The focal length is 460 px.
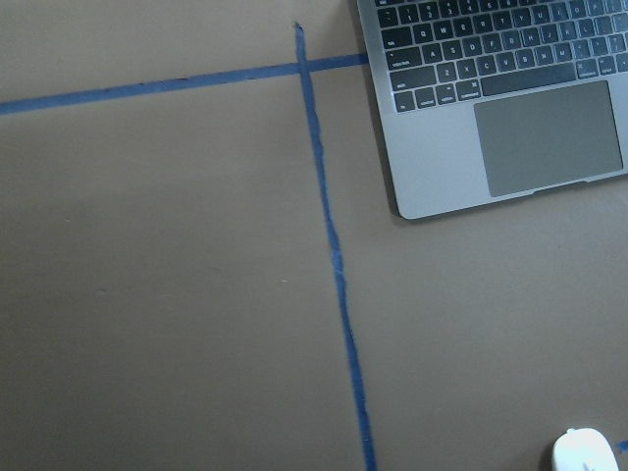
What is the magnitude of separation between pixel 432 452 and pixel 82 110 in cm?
41.8

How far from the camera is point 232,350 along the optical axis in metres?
0.39

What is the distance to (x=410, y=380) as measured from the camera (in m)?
0.40

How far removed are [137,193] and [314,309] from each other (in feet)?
0.58

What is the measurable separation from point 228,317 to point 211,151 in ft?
0.46

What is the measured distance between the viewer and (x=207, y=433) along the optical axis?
0.38 meters

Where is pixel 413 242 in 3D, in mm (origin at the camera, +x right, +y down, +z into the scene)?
(88, 4, 404)

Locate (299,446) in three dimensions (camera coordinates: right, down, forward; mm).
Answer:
(-13, 179, 392)

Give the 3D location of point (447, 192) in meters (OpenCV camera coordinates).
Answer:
(0.119, -0.040, 0.407)

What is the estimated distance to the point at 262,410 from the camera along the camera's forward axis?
0.39 m

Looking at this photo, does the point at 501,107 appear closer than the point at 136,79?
No

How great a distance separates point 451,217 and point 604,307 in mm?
172

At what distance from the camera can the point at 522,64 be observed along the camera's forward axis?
41.6 cm

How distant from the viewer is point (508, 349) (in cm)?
41.5

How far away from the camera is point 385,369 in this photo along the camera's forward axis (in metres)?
0.40

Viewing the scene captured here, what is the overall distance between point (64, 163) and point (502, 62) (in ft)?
1.28

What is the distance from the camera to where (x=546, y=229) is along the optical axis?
419mm

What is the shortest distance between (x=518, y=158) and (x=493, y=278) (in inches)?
4.39

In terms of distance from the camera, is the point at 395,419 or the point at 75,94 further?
the point at 395,419

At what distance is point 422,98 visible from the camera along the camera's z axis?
40.3 centimetres
